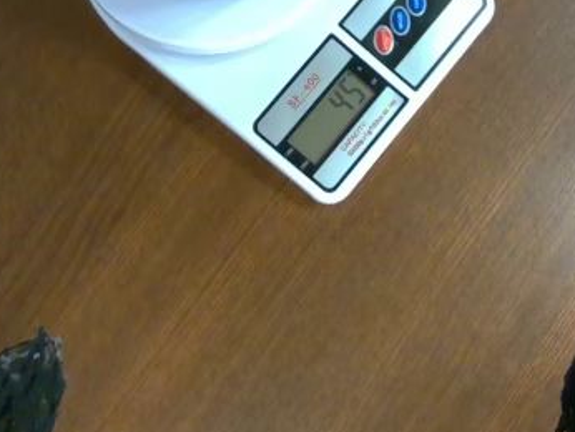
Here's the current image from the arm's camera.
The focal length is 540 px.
Current distance from fingertips to the scale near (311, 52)?
Answer: approximately 22 cm
